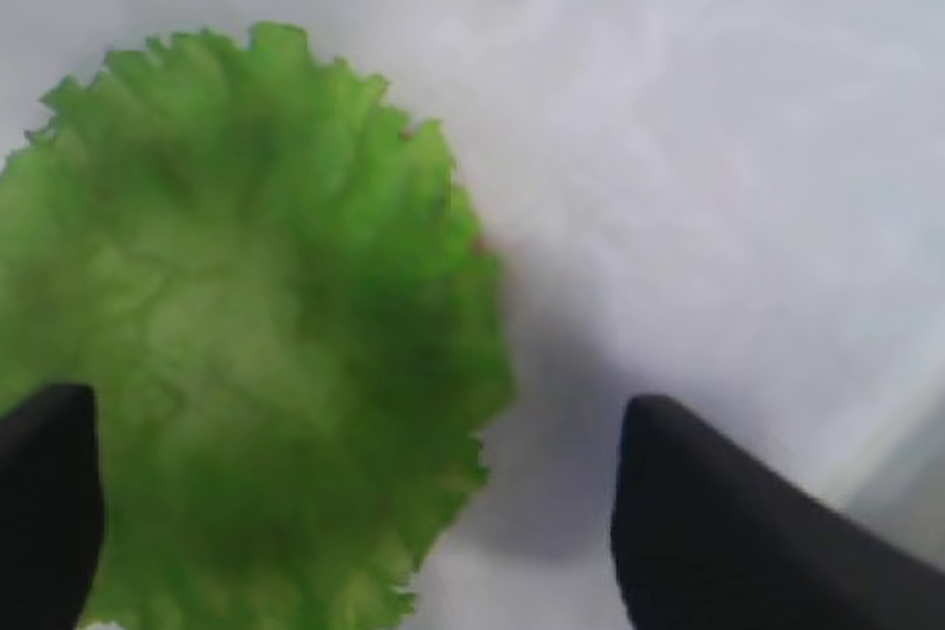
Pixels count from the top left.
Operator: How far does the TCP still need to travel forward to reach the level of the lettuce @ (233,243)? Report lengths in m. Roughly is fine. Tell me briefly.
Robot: The approach-axis offset between the TCP and the lettuce @ (233,243) is 0.06 m.
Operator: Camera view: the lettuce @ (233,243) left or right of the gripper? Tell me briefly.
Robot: The lateral correction needed for the lettuce @ (233,243) is to the left.
